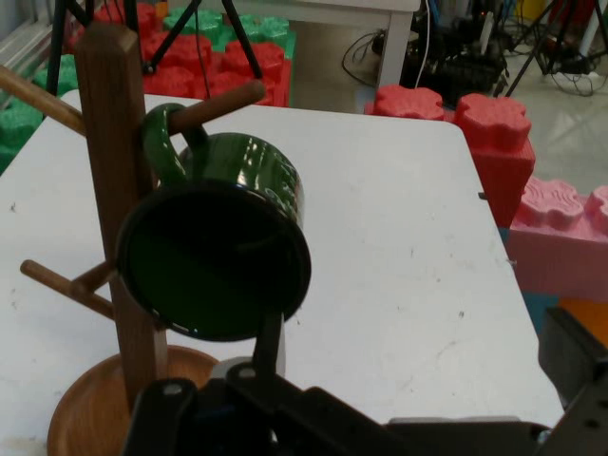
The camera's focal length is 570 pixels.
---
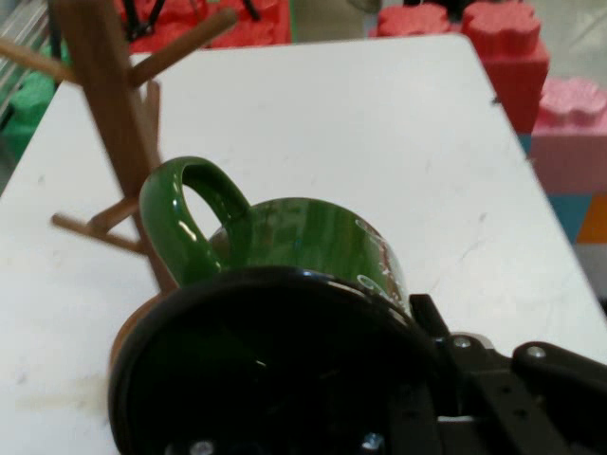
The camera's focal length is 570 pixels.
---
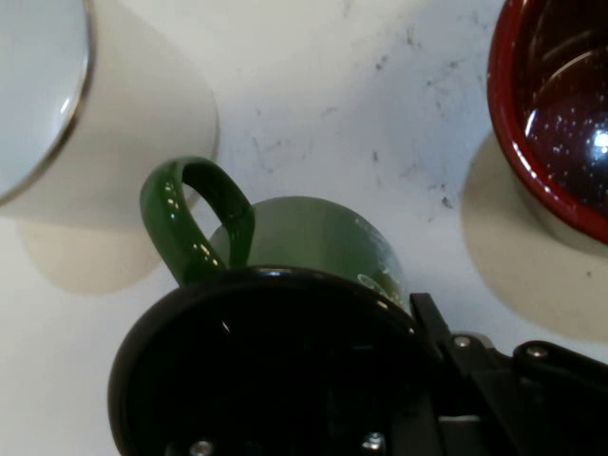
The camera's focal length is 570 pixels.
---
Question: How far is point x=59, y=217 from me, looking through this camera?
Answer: around 23.8 cm

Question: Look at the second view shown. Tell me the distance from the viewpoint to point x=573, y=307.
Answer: around 49.7 cm

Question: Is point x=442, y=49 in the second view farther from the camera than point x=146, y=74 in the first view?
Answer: no

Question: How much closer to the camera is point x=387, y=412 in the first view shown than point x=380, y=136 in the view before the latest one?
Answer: 22.1 cm

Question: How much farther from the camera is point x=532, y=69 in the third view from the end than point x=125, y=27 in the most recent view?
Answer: 244.2 cm

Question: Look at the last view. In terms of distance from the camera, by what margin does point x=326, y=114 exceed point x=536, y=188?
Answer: around 11.7 cm

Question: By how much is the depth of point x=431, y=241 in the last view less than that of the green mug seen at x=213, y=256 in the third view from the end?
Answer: 9.2 cm

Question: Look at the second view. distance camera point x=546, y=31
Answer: around 211.8 cm

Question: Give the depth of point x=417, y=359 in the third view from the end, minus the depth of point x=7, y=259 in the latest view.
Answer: 21.3 cm

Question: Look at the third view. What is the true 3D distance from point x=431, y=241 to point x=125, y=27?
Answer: around 14.4 cm

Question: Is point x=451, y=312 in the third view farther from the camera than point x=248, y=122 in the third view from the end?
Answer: no

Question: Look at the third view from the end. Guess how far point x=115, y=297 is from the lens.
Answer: around 33.4 cm

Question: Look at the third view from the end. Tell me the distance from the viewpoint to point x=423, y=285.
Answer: around 60.7 cm

